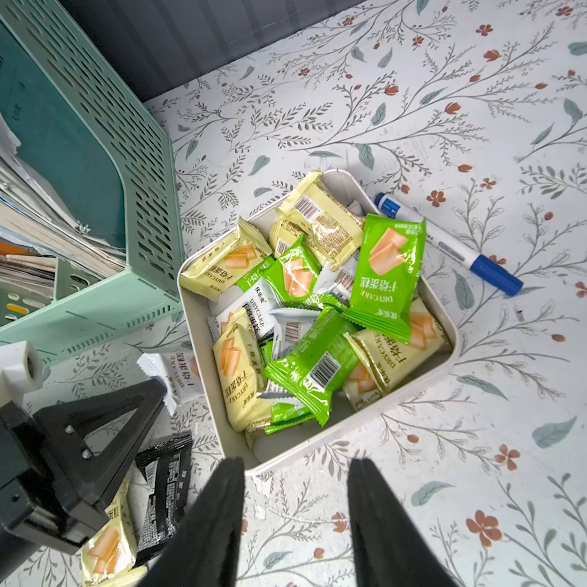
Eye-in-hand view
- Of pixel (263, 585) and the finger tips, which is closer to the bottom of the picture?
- Pixel (263, 585) is closer to the bottom edge than the finger tips.
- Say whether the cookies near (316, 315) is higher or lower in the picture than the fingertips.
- The cookies near (316, 315) is higher in the picture.
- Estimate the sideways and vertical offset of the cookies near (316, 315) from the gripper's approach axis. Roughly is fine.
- To center the cookies near (316, 315) on the tool axis, the gripper moves 1 centimeter right and 6 centimeters down.
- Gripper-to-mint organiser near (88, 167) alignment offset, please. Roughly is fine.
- About 19 centimeters left and 5 centimeters up.
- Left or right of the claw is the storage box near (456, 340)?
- The answer is right.
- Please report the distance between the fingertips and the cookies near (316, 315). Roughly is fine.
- roughly 19 centimeters
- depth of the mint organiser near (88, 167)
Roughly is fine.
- Approximately 29 centimeters.
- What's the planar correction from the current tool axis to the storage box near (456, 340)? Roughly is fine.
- Move the gripper 10 centimeters right and 4 centimeters down.
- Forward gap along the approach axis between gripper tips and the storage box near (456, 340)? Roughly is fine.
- The storage box near (456, 340): 12 centimeters.
